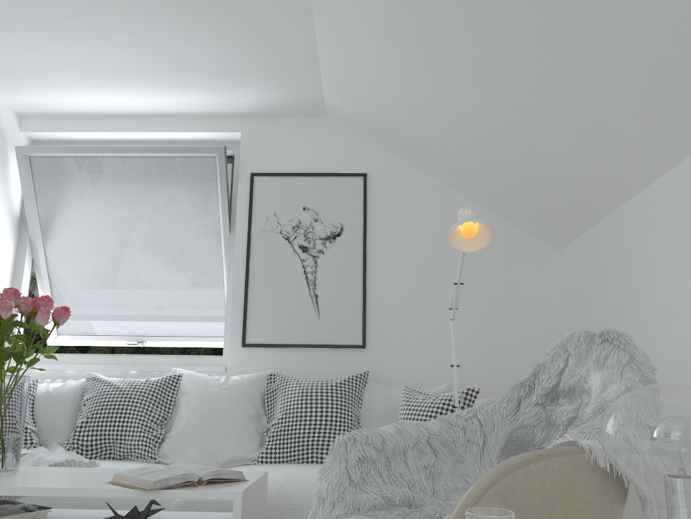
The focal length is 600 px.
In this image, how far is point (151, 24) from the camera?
9.40 ft

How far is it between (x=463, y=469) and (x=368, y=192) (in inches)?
87.2

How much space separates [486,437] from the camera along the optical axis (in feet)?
5.77

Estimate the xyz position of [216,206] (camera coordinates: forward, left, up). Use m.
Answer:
(3.77, 0.81, 0.33)

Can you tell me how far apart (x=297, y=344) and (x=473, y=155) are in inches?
56.8

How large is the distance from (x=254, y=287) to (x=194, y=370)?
1.91 ft

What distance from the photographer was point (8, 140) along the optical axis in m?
3.71

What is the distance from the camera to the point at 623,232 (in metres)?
2.68

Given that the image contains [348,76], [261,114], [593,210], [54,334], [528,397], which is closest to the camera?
[528,397]

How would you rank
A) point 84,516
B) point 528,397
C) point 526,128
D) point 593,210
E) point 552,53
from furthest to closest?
point 593,210
point 526,128
point 552,53
point 84,516
point 528,397

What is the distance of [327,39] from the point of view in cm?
290

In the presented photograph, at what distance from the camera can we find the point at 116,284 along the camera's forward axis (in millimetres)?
3945

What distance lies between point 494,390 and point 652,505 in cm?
272

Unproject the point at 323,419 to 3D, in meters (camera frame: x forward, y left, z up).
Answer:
(2.81, 0.10, -0.75)

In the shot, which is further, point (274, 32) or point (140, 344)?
point (140, 344)

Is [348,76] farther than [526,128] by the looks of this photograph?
Yes

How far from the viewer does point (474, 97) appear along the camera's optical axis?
261 centimetres

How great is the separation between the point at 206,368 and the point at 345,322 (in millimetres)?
839

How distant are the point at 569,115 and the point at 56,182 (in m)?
3.04

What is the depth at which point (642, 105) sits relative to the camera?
6.72 feet

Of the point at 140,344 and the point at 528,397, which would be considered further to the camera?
the point at 140,344

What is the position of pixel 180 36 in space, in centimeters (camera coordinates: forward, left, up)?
(295, 81, 110)

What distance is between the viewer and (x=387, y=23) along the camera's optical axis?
249 cm
